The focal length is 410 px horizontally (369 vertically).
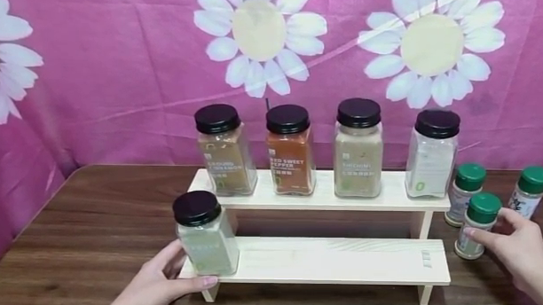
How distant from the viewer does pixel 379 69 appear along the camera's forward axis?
0.56m

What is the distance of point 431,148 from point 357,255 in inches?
6.23

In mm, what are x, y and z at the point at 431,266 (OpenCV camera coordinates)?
(176, 139, 419)

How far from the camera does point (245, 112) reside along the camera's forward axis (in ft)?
2.08

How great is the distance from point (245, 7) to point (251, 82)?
102 millimetres

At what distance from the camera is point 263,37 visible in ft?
1.88

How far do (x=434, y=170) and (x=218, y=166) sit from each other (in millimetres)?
225

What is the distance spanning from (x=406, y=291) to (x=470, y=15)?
38.5 centimetres

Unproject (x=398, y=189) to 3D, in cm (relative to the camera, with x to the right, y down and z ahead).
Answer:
(14.2, 4.4, 44.3)

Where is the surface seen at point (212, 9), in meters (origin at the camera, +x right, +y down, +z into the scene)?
(-0.073, -0.204, 0.595)

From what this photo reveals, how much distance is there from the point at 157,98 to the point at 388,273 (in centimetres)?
46.0

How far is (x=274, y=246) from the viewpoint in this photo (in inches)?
18.64

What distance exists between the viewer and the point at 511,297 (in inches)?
16.42

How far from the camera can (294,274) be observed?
44.4 centimetres

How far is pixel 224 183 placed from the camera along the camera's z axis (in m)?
0.46

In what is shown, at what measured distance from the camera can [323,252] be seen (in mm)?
456

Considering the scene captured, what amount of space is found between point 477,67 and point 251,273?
41.3cm

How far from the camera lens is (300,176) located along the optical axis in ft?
1.45
